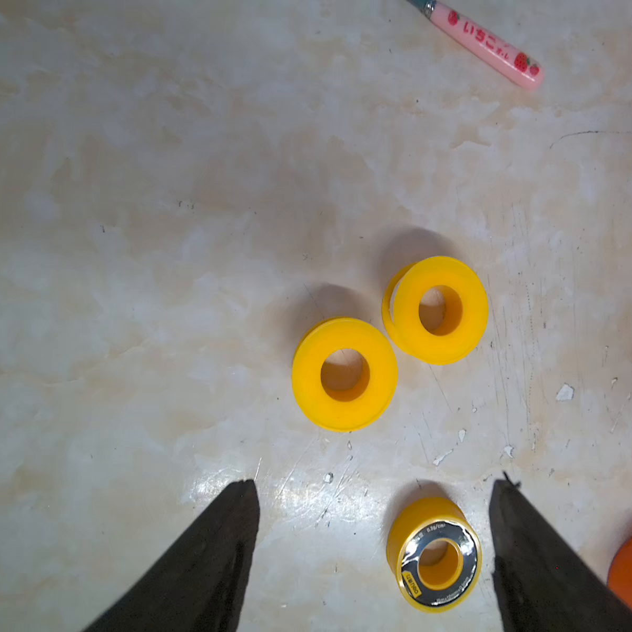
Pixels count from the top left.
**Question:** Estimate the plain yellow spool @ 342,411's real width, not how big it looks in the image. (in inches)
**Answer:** 2.2 inches

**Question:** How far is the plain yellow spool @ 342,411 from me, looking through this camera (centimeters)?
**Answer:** 18.8 centimeters

